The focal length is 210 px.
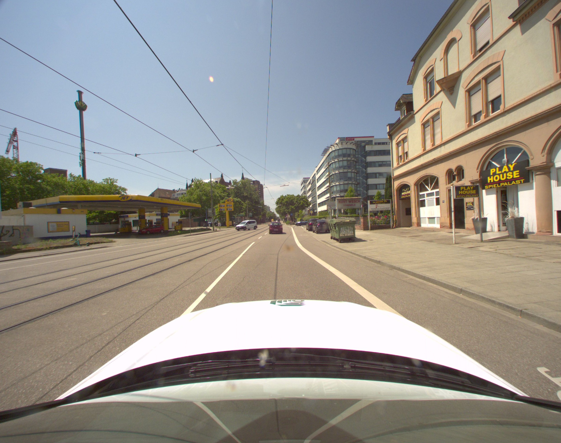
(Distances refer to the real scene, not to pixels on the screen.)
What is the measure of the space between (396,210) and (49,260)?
82.8ft

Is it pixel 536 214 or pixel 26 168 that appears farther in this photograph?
pixel 26 168

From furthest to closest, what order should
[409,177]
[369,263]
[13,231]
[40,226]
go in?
[40,226], [13,231], [409,177], [369,263]

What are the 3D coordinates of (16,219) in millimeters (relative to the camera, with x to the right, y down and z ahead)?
(-27854, -104, 21829)

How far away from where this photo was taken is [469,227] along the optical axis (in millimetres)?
11812

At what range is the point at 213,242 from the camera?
16.6 meters

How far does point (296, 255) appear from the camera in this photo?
366 inches

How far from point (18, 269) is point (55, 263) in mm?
1128

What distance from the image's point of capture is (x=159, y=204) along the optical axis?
1361 inches

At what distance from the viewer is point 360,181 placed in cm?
6161

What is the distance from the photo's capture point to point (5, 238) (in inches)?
713

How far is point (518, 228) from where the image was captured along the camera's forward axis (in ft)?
29.2

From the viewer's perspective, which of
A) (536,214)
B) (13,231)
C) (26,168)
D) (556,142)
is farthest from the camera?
(26,168)

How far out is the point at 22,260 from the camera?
12.1 m

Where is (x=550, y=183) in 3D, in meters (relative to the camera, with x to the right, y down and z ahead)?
(10.29, -1.41, 8.13)

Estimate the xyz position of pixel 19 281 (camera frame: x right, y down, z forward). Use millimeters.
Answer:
(-8345, 1911, 6607)

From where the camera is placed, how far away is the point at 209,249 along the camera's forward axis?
41.5ft

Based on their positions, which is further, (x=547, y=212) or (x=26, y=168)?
(x=26, y=168)

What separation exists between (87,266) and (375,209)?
68.5 feet

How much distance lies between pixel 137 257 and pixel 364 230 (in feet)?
60.7

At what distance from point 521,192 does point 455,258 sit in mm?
6016

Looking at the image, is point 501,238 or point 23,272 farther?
point 501,238

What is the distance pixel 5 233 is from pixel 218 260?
23585mm
